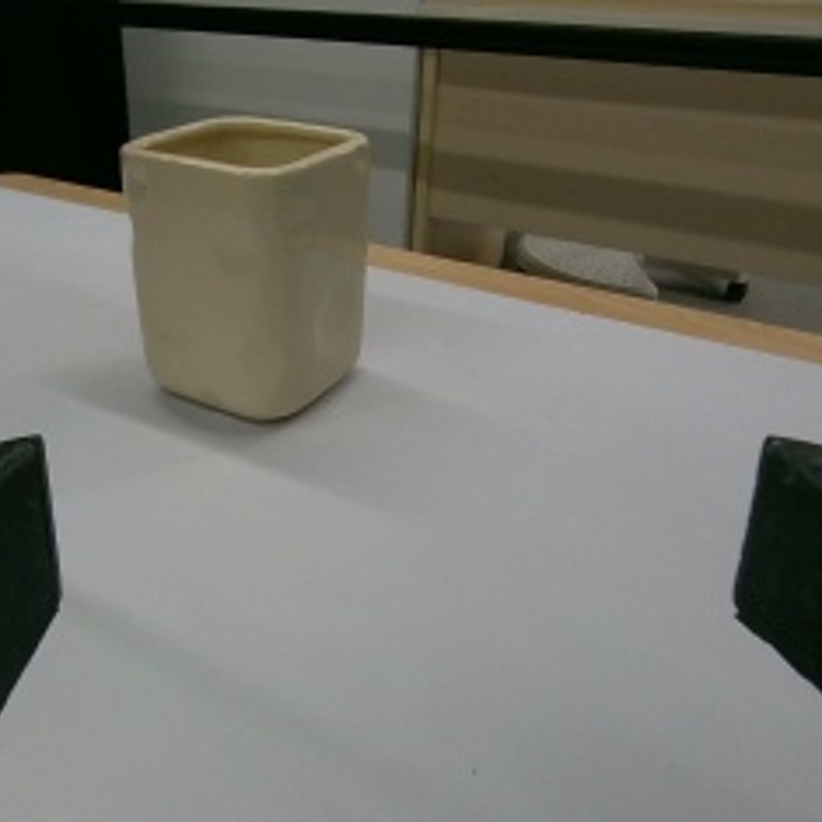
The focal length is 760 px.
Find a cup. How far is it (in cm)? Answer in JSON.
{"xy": [250, 264], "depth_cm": 27.9}
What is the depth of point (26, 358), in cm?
37.2
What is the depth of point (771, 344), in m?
0.442
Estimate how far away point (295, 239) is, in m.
0.281
